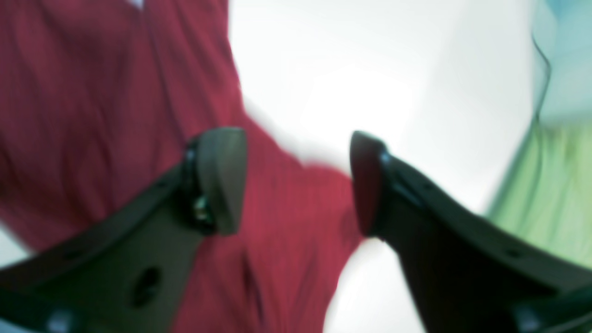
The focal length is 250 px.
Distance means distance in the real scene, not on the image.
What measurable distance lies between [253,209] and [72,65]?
0.155 m

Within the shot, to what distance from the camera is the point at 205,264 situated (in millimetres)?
187

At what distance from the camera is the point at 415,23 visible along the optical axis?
26.4cm

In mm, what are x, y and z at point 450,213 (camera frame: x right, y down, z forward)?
(39, 12, 64)

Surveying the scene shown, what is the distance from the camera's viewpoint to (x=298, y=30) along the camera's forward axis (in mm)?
217

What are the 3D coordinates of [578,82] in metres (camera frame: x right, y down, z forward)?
(0.358, -0.107, 0.314)

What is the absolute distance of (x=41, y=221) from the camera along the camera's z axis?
154 millimetres

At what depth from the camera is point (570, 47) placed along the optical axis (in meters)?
0.352

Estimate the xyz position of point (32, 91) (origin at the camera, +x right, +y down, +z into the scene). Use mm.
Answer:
(-163, -46, 153)

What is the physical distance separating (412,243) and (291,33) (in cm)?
20.0

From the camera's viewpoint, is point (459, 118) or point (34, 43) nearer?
point (34, 43)

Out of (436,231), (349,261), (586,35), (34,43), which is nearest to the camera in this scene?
(436,231)

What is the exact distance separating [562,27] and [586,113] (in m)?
0.179

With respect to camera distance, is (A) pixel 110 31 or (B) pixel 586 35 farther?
(B) pixel 586 35

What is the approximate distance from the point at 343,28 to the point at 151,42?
0.527 ft

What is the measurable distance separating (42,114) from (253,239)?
15.9 centimetres

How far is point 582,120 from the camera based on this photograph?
300mm

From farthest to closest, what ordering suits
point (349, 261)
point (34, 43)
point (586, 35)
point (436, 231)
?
point (586, 35) → point (349, 261) → point (34, 43) → point (436, 231)

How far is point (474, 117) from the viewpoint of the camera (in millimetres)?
300

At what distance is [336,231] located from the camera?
0.233 metres

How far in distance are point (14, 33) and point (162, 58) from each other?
8.3cm

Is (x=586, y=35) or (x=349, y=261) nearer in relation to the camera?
(x=349, y=261)

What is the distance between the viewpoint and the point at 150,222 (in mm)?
65
